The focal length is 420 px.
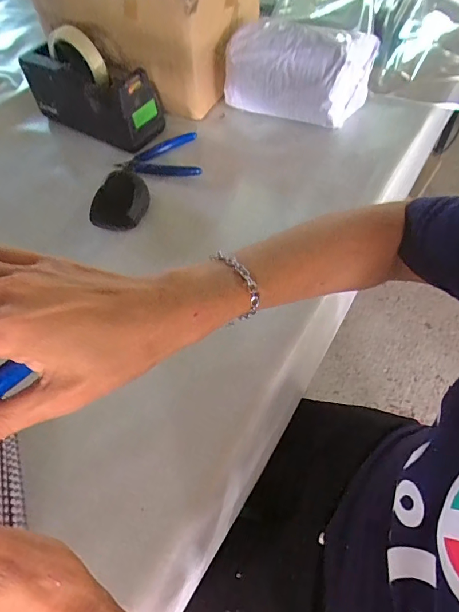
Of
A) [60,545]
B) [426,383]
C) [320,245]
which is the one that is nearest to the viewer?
[60,545]

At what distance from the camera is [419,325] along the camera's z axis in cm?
124.4

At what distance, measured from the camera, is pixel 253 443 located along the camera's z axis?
1.237 feet

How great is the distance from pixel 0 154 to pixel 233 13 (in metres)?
0.379

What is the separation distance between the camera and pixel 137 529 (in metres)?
0.336

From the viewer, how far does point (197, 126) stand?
612 mm

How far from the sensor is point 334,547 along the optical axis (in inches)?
15.48

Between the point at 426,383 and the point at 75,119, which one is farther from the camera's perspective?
the point at 426,383

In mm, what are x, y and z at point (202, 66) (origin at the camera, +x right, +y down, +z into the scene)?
(-36, -329, 573)

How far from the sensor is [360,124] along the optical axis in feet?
1.935

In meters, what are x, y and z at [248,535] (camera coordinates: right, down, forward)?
(0.021, 0.256, 0.465)

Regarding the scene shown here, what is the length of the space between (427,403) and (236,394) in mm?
955

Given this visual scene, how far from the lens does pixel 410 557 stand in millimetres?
306

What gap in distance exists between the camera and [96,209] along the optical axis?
49.4cm

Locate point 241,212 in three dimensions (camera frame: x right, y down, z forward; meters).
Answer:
(0.015, -0.118, 0.525)

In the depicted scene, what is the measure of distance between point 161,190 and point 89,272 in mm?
326

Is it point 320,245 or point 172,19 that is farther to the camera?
point 172,19

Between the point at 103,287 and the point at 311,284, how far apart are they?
14.7 centimetres

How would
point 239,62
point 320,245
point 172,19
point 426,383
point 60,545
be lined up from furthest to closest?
point 426,383, point 239,62, point 172,19, point 320,245, point 60,545

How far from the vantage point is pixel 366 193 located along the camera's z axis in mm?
544

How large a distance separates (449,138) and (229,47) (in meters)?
1.025

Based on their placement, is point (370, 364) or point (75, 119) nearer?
point (75, 119)

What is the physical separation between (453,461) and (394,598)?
114 mm
